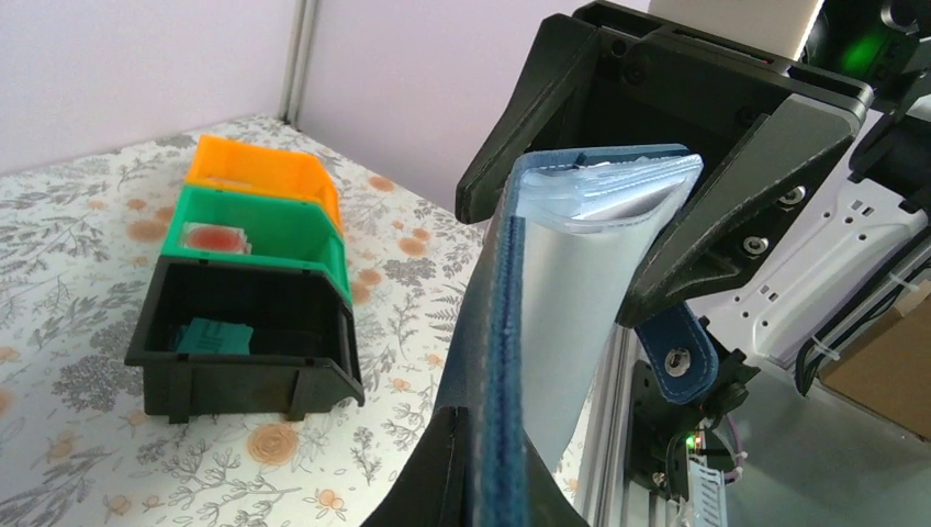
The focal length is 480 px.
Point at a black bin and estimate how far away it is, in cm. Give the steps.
Location: (295, 376)
Edge pixels: (130, 340), (353, 335)
Apparent span = √((353 − 130)² + (340 − 335)²) = 223 px
Physical span ≈ 18.6 cm
Distance from the camera = focal length × physical span ÷ apparent span = 480 × 18.6 ÷ 223 = 40.0 cm
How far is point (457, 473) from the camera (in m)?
0.067
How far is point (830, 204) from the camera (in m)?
0.435
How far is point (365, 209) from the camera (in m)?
0.734
